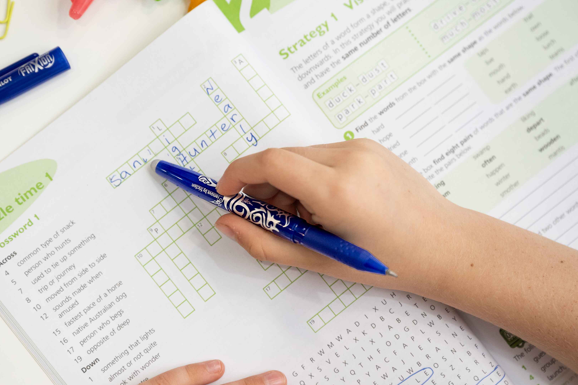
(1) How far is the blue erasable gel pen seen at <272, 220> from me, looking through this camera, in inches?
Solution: Around 8.9 in.
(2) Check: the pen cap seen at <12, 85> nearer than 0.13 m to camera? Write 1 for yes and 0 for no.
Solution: 0
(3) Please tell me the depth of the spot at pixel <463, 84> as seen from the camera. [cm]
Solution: Around 27.5 cm.
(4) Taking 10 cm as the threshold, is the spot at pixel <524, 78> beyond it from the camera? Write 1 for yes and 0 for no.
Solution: 1
